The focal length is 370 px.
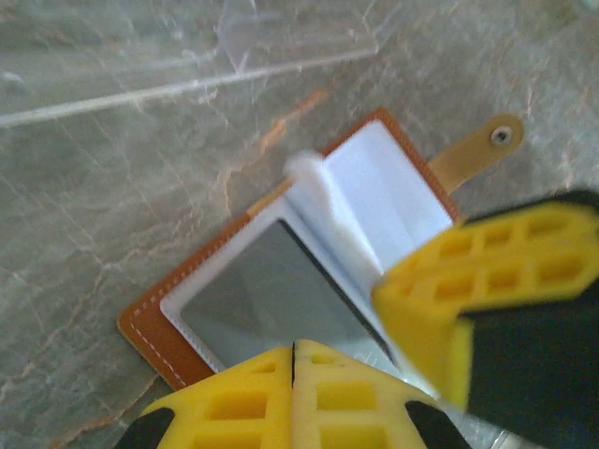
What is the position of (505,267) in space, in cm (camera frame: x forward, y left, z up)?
(9.6, -5.6, -1.1)

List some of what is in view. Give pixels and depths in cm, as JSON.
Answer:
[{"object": "card holder", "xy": [271, 299], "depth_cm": 13.8}]

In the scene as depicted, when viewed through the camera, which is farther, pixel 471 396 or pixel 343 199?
pixel 343 199

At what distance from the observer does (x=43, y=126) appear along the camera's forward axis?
0.118m

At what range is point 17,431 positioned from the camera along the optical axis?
96 millimetres

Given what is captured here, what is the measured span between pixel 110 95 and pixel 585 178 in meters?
0.354

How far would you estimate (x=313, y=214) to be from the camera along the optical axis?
15.5 cm

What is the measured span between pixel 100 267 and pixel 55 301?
1.5 centimetres

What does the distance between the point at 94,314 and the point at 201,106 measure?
0.087 metres

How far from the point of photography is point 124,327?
0.114 m

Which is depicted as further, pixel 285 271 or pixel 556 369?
pixel 285 271

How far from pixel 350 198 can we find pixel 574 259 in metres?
0.091

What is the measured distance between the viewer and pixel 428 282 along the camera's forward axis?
0.108m

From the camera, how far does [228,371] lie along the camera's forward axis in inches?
2.99

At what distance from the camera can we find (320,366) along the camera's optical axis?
3.08 inches

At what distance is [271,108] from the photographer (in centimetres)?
16.5

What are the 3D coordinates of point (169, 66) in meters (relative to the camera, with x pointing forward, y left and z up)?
(0.145, 0.050, 0.063)

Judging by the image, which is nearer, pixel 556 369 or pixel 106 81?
pixel 556 369
